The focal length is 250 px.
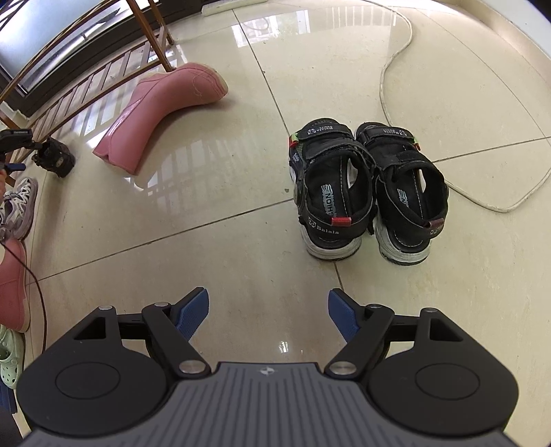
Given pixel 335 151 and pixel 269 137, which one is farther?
pixel 269 137

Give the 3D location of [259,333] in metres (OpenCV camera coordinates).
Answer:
(-0.009, 0.115, 0.271)

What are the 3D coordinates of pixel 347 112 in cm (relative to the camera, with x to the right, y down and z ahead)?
(12.5, -18.5, 35.9)

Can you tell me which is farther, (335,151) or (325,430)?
(335,151)

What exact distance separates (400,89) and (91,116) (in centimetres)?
73.0

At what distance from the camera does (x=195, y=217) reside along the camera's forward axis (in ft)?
1.106

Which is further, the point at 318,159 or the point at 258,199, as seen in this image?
the point at 258,199

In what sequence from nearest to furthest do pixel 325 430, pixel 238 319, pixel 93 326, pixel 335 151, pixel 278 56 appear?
pixel 325 430 → pixel 93 326 → pixel 335 151 → pixel 238 319 → pixel 278 56

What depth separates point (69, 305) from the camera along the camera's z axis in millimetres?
327

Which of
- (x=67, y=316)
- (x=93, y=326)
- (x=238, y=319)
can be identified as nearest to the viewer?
(x=93, y=326)

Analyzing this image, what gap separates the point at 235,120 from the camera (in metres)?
0.390

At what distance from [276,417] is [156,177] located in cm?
40.1

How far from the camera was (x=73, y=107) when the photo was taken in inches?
19.63

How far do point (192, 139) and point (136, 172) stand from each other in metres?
0.115

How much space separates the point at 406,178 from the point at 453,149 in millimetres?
182

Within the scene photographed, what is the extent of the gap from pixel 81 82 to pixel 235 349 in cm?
86.4

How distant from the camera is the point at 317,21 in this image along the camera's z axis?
49.2cm

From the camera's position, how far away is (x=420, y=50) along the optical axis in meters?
0.402

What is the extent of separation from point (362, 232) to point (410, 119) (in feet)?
0.811

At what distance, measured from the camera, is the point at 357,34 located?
17.53 inches

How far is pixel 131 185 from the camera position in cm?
38.4

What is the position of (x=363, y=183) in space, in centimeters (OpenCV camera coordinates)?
(9.6, -4.8, 24.3)

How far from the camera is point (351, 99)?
368mm
